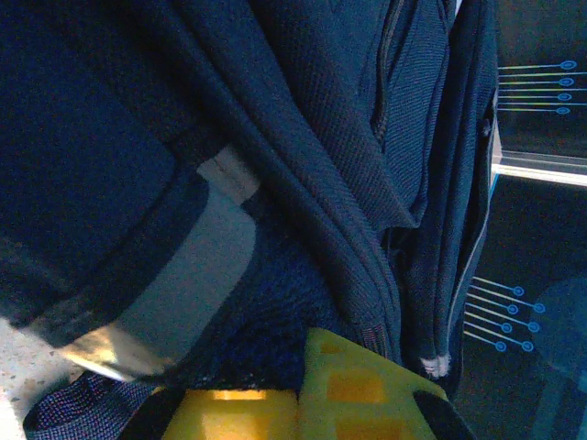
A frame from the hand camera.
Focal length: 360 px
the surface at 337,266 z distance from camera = 3.9 inches
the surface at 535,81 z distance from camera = 20.8 inches
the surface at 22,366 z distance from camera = 5.1 inches
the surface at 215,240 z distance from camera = 2.6 inches
